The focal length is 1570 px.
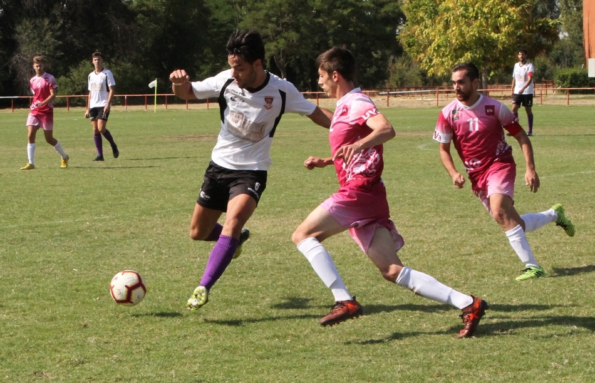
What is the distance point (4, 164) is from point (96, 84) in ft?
7.69

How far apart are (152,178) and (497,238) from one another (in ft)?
35.5

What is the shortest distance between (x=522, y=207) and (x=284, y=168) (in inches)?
368

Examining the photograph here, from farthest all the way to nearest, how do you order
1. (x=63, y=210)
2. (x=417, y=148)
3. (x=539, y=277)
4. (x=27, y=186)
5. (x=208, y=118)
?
(x=208, y=118), (x=417, y=148), (x=27, y=186), (x=63, y=210), (x=539, y=277)

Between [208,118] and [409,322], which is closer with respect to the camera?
[409,322]

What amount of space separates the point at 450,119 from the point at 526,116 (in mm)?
43148

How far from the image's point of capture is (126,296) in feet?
33.7

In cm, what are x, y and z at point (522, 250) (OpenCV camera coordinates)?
(176, 46, 1225)

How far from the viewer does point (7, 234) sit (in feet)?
52.4

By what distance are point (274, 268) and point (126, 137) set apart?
31.2 m

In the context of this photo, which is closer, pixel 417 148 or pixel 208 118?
pixel 417 148

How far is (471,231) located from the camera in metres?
15.8

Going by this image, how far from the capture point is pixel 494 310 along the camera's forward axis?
10352 millimetres

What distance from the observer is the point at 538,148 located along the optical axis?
32.8 m

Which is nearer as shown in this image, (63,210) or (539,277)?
(539,277)

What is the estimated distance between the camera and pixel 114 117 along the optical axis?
6925 centimetres

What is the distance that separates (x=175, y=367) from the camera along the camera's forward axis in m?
8.28

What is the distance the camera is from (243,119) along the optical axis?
1088 centimetres

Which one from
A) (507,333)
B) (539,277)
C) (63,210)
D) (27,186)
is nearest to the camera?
(507,333)

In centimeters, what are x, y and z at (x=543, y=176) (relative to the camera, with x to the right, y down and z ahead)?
(375, -23, 2387)

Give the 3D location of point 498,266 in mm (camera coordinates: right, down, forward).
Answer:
(1656, 616, 12898)

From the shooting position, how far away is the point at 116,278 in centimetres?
1051

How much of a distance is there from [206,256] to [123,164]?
621 inches
